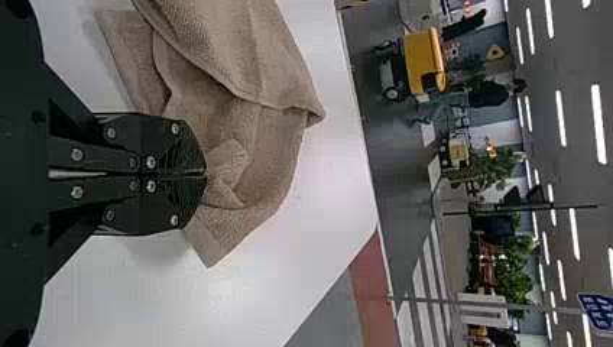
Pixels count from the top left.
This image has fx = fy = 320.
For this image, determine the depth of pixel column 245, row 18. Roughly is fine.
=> From the look of it, pixel column 245, row 18 is 298 mm from the camera.
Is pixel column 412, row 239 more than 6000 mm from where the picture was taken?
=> nope
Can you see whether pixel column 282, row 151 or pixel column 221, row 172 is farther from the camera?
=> Between pixel column 282, row 151 and pixel column 221, row 172, the object deeper in the scene is pixel column 282, row 151.
